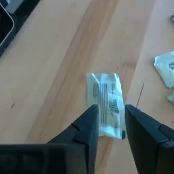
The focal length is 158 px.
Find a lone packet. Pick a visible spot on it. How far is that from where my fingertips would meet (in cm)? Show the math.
Where the fingertips would meet: pixel (115, 113), depth ≈ 10.9 cm
Lone packet: pixel (105, 104), depth ≈ 14.1 cm
Ahead = object depth - fingertip depth = 14.1 - 10.9 = 3.2 cm
Right of the fingertips ≈ -0.6 cm
Down from the fingertips ≈ -0.2 cm
Total distance = √(ahead² + right² + down²) = √(3.2² + (-0.6)² + (-0.2)²) = 3.3 cm
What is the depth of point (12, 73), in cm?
15.8
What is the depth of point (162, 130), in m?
0.070
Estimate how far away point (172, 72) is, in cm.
15.4
